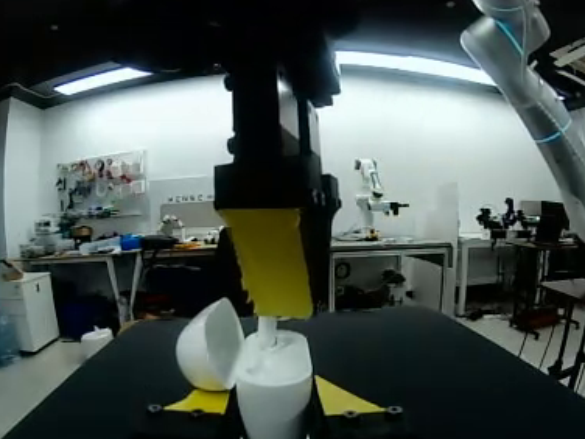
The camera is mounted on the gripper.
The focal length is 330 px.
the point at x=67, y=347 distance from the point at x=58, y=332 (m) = 0.30
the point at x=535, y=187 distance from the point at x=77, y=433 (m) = 4.59
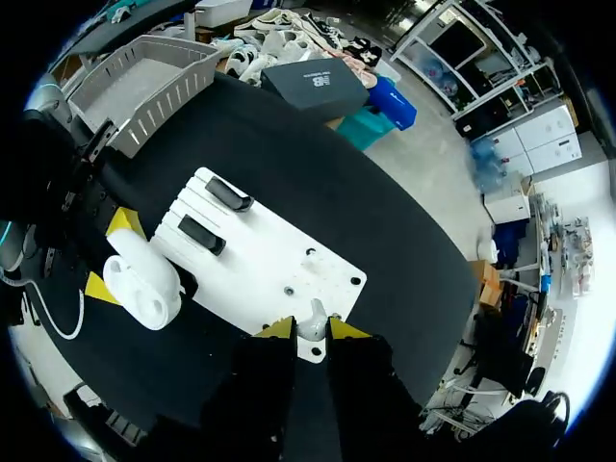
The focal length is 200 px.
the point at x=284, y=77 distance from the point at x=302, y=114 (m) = 0.30
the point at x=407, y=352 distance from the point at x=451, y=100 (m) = 3.08
